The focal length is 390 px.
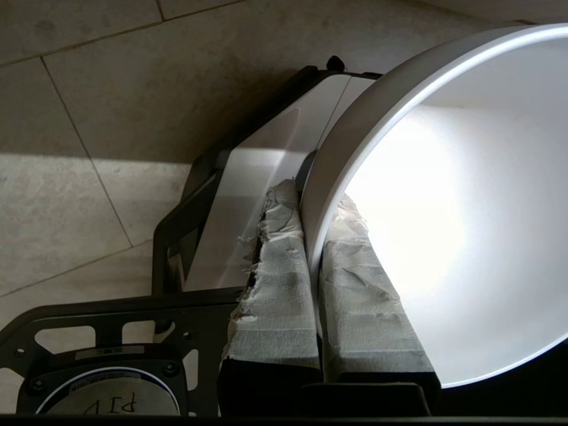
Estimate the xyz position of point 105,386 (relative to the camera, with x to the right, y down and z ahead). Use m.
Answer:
(-0.117, 0.113, 0.242)

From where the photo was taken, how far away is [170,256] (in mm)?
488

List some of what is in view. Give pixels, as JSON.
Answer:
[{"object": "round label", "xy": [102, 400]}]

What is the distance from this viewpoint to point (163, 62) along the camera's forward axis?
1.967 ft

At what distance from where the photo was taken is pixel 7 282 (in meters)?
0.63

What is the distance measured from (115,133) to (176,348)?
443 millimetres

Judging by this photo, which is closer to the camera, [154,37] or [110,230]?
[154,37]

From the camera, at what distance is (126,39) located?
0.57 m

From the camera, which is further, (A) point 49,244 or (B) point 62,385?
(A) point 49,244

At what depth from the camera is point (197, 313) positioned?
0.29m

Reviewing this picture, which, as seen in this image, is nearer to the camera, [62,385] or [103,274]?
[62,385]

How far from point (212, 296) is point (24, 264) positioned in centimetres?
50.6

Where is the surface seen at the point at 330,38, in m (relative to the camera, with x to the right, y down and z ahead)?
(0.080, -0.306, 0.675)

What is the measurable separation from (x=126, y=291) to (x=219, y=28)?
49.0 centimetres

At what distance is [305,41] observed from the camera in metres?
0.66

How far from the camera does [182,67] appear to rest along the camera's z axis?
611 millimetres

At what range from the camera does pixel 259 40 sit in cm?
63.6

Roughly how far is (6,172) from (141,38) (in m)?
0.29
